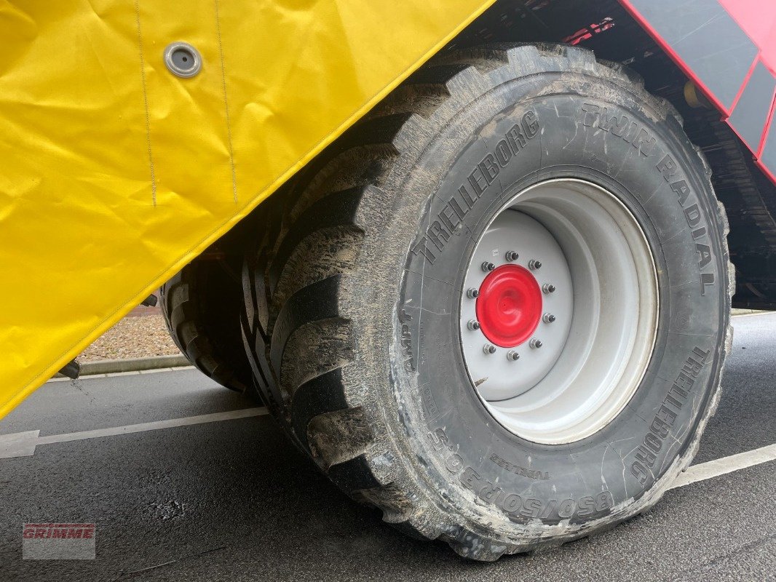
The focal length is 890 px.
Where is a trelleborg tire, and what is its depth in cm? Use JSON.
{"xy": [418, 301], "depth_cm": 240.2}
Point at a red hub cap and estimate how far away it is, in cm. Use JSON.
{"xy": [509, 305], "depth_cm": 289.4}
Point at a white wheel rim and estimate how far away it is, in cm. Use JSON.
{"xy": [578, 306], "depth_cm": 305.5}
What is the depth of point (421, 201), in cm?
237.7
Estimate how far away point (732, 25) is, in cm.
267.2
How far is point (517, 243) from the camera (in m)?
2.943
